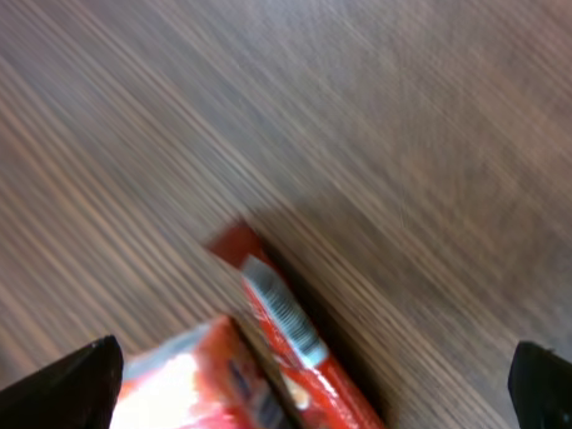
**Question:** Answer this for the image: the spot at pixel x=311, y=45 closer to the camera than the spot at pixel x=374, y=409? Return a boolean.
**Answer:** True

**Question:** Does the spot at pixel x=150, y=156 appear deeper in the image than the spot at pixel x=100, y=253? Return a boolean.
**Answer:** False

**Question:** Please identify which of the spot at pixel x=215, y=397 and the spot at pixel x=474, y=269 is nearest the camera.
**Answer:** The spot at pixel x=474, y=269

**Question:** Find the depth of the spot at pixel x=438, y=314.
**Answer:** 113 millimetres

